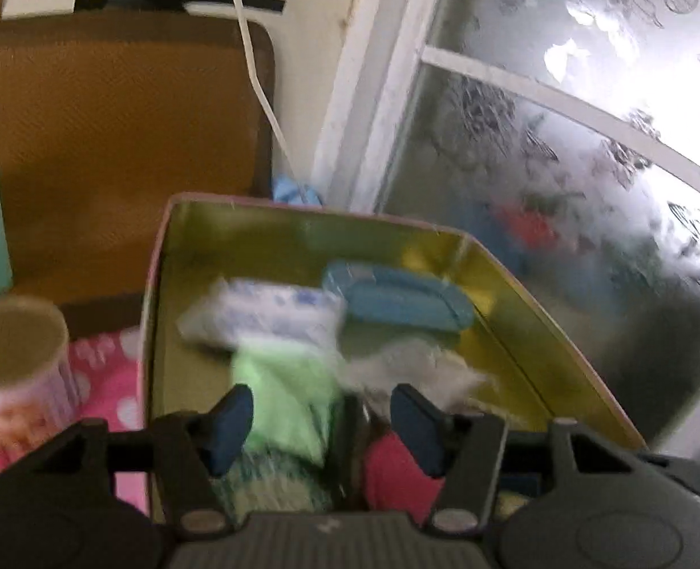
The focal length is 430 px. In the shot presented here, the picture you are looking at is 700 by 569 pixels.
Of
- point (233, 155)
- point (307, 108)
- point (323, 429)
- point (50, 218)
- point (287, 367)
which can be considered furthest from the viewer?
point (307, 108)

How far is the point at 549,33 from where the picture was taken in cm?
36.3

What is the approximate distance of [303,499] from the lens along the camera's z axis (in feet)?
0.64

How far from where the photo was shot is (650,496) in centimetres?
5.5

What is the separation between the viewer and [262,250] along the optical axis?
1.269 feet

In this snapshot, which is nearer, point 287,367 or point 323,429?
point 323,429

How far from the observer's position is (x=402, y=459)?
8.20 inches

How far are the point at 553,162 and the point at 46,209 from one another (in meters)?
0.52

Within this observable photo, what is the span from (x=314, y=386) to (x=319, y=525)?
0.19 m

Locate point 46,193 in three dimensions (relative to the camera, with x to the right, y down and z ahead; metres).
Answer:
(-0.290, -0.089, 0.327)

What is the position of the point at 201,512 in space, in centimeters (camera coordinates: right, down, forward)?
(-2.5, 3.9, 6.2)

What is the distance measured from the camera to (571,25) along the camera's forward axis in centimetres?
34.2

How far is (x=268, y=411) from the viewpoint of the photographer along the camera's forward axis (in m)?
0.22

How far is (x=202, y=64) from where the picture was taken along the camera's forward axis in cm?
37.1

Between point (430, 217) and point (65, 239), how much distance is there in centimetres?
43.3

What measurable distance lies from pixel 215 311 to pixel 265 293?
4.6cm

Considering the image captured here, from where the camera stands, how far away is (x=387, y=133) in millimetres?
548

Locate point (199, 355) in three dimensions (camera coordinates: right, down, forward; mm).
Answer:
(-103, 49, 278)

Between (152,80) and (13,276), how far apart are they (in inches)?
8.98

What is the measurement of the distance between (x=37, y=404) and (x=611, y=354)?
507mm

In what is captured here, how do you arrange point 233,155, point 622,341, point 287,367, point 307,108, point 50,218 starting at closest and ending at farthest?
point 287,367
point 50,218
point 622,341
point 233,155
point 307,108

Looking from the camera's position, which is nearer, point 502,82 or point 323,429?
point 323,429
